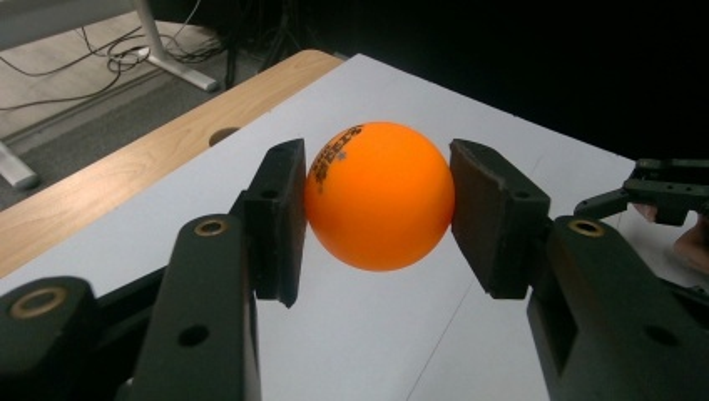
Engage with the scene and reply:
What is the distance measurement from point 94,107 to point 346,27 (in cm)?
113.9

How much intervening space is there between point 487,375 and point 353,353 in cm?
9.6

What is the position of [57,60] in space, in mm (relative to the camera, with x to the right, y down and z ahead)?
(-1472, -695, 1792)

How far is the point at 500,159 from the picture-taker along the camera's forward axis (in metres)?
0.099

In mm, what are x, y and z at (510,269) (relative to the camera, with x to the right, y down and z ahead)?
(38, 17, 88)

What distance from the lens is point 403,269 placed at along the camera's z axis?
1.018 feet

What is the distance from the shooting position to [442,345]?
26.8 centimetres

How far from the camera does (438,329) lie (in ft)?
0.903

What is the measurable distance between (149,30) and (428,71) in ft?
4.358

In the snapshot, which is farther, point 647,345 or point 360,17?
point 360,17

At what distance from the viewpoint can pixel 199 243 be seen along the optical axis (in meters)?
0.071

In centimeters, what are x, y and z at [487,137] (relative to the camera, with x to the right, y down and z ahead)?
(16.6, -7.6, 44.4)

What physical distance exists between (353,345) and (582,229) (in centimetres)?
21.7

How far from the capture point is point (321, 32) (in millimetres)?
1560

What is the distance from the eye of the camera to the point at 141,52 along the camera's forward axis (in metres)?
1.867

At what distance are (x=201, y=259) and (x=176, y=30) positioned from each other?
2430 millimetres

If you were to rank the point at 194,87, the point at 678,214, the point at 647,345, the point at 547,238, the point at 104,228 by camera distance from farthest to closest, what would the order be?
the point at 194,87, the point at 104,228, the point at 678,214, the point at 547,238, the point at 647,345

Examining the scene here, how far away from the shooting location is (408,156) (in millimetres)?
102

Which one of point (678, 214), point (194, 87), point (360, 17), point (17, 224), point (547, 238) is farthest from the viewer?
point (194, 87)

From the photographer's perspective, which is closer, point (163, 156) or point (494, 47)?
point (163, 156)

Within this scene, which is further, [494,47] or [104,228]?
[494,47]

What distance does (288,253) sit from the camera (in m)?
0.086

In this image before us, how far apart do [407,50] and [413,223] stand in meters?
1.373
